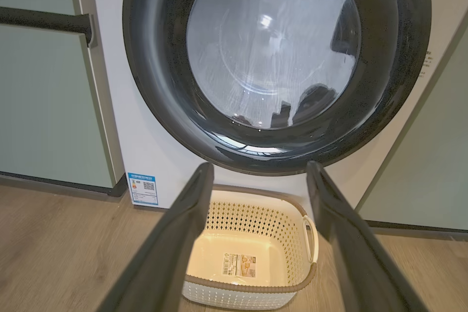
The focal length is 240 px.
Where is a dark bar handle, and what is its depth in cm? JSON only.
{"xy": [19, 18], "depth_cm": 39.4}
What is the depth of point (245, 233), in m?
0.66
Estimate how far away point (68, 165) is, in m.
0.58
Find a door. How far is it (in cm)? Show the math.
Pixel: (389, 85)
Endpoints: (130, 68), (420, 68)
Size in pixels = 420 − 130 = 290 px
Real size ≈ 48.5 cm
Depth = focal length × real size / size in pixels = 240 × 48.5 / 290 = 40.1 cm
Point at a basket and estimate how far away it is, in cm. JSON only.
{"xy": [251, 257], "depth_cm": 61.4}
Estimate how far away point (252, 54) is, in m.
0.44
